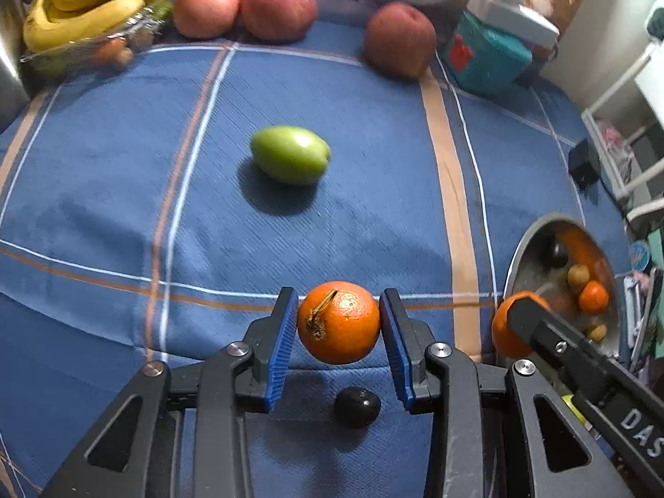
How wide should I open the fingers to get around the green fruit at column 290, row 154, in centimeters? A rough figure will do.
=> 4 cm
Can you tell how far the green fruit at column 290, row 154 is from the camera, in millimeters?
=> 167 mm
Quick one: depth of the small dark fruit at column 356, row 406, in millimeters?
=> 131 mm
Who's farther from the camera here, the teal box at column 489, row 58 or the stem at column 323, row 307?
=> the teal box
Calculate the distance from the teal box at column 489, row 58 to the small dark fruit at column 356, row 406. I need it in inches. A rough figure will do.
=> 13 in
